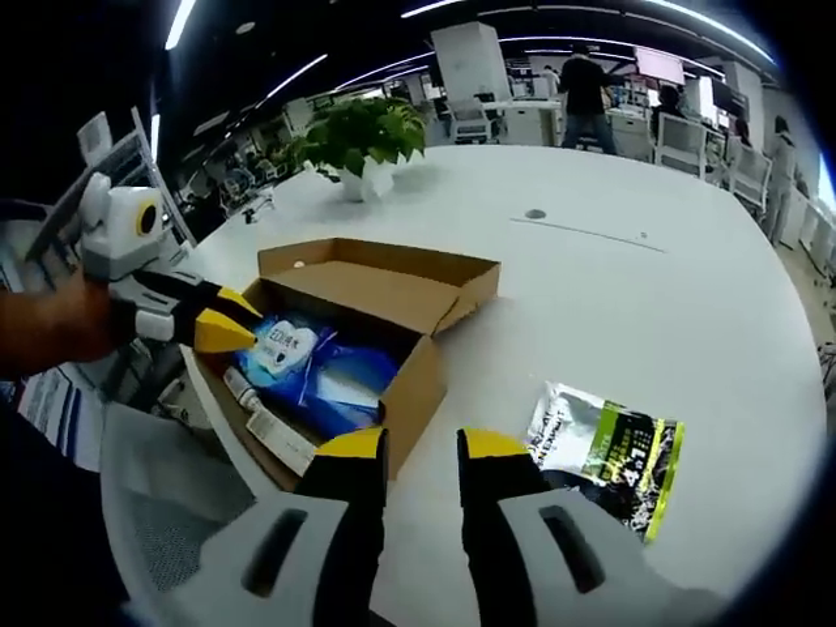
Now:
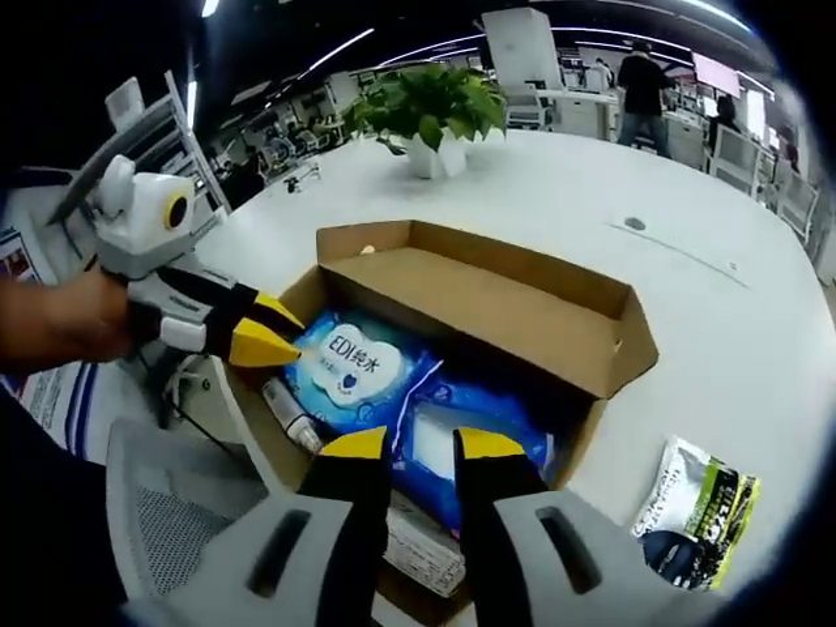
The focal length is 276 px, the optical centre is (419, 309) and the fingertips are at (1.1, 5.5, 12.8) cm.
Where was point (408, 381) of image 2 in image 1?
[313, 348]
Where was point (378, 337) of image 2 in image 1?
[300, 325]
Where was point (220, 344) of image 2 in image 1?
[187, 333]
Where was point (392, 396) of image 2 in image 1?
[305, 361]
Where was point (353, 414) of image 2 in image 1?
[282, 380]
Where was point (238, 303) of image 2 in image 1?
[202, 297]
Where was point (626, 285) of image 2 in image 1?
[494, 262]
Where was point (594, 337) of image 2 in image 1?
[444, 299]
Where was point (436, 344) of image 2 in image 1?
[335, 321]
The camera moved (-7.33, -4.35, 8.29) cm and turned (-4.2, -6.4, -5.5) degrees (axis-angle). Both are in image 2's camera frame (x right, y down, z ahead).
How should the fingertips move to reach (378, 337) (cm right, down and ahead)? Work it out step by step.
Match in image 1: (300, 325)
Lens distortion: too large to triangulate
Depth by eye ~ 25.9 cm
Right of the camera = (x - centre x) * depth / focal length = (378 - 419) * 25.9 / 276 = -3.8 cm
Down from the camera = (y - centre y) * depth / focal length = (337 - 309) * 25.9 / 276 = 2.6 cm
Offset = (right, down, depth) - fingertips = (-3.8, 2.6, 25.9) - (1.1, 5.5, 12.8) = (-4.9, -2.9, 13.1) cm
Between the fingers? no
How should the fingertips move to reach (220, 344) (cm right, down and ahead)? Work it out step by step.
Match in image 1: (187, 333)
Lens distortion: too large to triangulate
Depth by eye ~ 14.1 cm
Right of the camera ~ -12.6 cm
Down from the camera ~ 2.2 cm
Offset = (right, down, depth) - fingertips = (-12.6, 2.2, 14.1) - (1.1, 5.5, 12.8) = (-13.7, -3.3, 1.3) cm
Between the fingers? no
